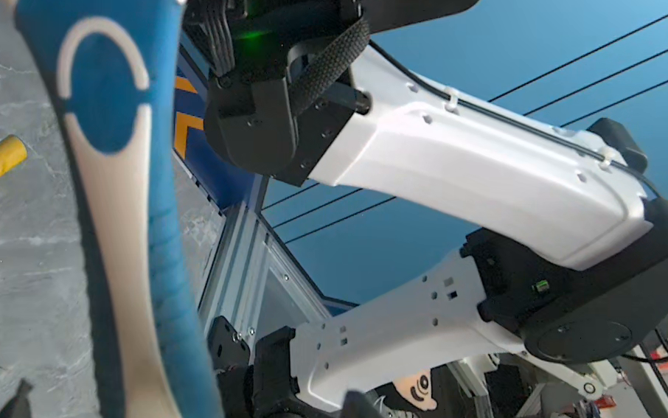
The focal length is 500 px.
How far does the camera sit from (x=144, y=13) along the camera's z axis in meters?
0.06

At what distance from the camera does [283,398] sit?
19.49 inches

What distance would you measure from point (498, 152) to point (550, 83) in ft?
1.50

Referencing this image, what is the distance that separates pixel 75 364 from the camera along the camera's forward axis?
429 mm

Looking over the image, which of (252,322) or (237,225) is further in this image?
(237,225)

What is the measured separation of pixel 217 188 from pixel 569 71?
0.48 meters

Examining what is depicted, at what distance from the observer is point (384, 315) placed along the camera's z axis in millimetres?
461

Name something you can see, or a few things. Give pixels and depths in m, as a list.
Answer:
- brush (111, 72): 0.063 m

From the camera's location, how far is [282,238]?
2.804 ft

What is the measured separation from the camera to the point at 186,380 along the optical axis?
84 mm

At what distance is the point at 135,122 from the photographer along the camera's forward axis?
2.59 inches

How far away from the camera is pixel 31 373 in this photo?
38.6cm

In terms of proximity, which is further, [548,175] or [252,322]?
[252,322]

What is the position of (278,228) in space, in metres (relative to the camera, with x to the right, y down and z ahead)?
(-0.099, 0.029, 0.844)

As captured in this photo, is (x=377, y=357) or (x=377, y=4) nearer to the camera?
(x=377, y=4)

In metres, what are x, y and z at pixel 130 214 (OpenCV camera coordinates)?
(-0.031, 0.001, 0.071)

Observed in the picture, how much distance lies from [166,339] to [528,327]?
325 millimetres

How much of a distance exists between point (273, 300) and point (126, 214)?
0.72 m
